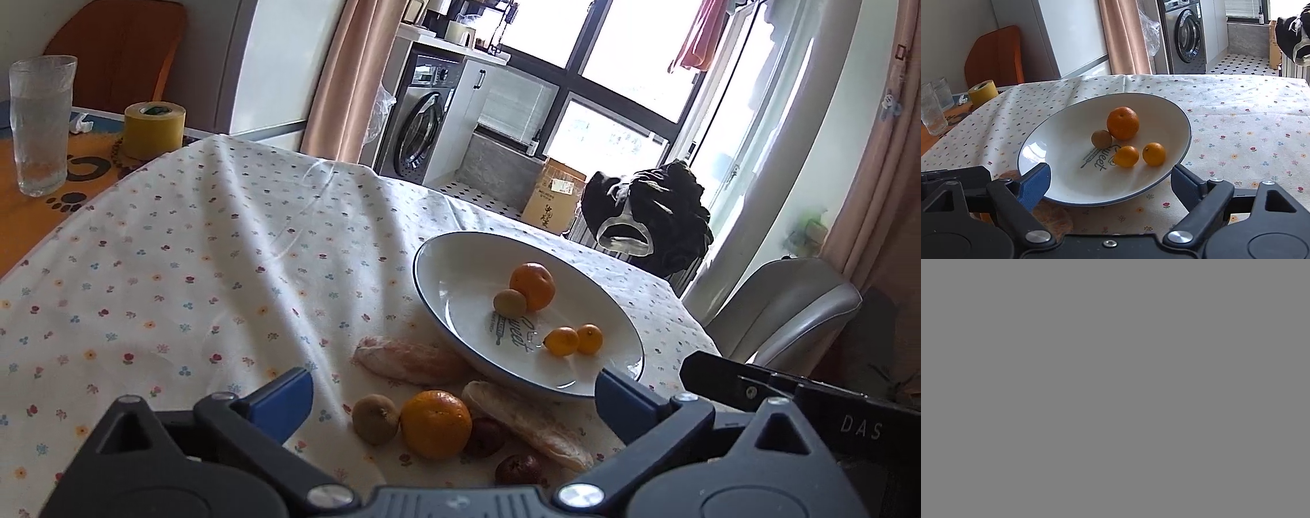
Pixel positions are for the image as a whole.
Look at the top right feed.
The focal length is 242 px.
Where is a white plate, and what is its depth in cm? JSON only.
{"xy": [1050, 154], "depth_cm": 30.7}
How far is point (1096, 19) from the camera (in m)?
1.195
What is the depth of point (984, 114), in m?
0.510
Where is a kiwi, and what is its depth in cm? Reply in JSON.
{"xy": [1101, 138], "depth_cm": 30.3}
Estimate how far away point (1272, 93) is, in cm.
33.6
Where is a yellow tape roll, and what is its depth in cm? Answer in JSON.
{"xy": [982, 92], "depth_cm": 57.0}
